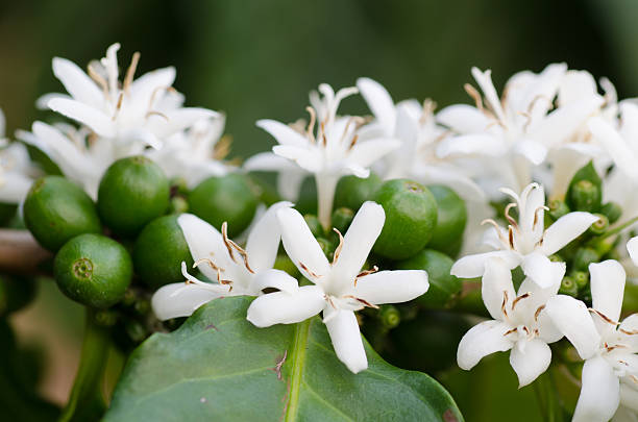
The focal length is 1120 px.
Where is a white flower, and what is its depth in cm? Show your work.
Position in the image: (337, 283)
Opposite edges: (247, 317), (422, 271)
Apparent size = √((422 - 247)² + (317 - 271)²) = 181 px
True size ≈ 3.0 cm
Depth = focal length · true size / apparent size = 1120 · 3.0 / 181 = 18.6 cm
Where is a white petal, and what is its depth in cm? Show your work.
Position in the image: (360, 240)
Opposite edges: (341, 278), (376, 203)
Apparent size = √((376 - 341)² + (278 - 203)²) = 83 px
True size ≈ 1.4 cm
Depth = focal length · true size / apparent size = 1120 · 1.4 / 83 = 18.9 cm
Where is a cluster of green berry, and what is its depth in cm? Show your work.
Position in the image: (128, 236)
Opposite edges: (55, 258), (255, 192)
Apparent size = √((255 - 55)² + (258 - 192)²) = 211 px
True size ≈ 3.8 cm
Depth = focal length · true size / apparent size = 1120 · 3.8 / 211 = 20.2 cm
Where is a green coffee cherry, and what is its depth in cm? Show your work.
Position in the image: (132, 195)
Opposite edges: (114, 231), (150, 159)
Apparent size = √((150 - 114)² + (231 - 159)²) = 80 px
True size ≈ 1.5 cm
Depth = focal length · true size / apparent size = 1120 · 1.5 / 80 = 21.0 cm
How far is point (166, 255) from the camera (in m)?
0.196
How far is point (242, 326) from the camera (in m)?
0.182
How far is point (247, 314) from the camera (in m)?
0.182
